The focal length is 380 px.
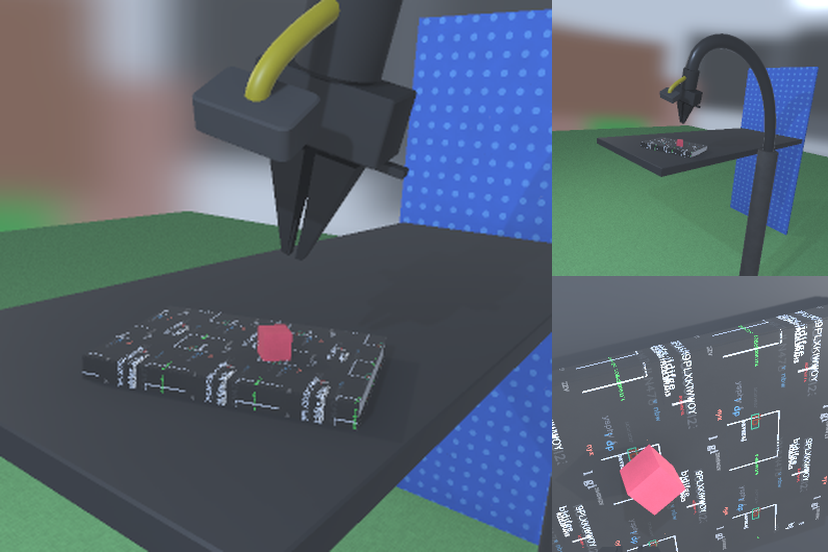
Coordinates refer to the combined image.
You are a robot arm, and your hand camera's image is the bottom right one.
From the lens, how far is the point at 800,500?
30.3cm

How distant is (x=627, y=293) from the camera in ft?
0.698

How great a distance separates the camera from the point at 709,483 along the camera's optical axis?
26.4 centimetres

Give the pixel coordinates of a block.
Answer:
[651,480]

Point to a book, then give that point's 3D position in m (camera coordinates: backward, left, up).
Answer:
[703, 414], at (-0.238, -0.008, -0.001)

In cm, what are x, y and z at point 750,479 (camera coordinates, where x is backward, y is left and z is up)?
(-27.5, -4.2, -4.7)

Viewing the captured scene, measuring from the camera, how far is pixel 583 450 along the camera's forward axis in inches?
8.66

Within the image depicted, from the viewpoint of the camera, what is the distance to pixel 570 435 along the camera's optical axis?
21.3 centimetres

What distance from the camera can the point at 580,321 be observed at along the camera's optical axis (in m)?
0.210

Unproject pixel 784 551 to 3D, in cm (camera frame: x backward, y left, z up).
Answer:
(-36.3, -8.9, -13.0)

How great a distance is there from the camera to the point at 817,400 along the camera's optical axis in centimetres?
26.3

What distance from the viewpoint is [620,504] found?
24.6 cm
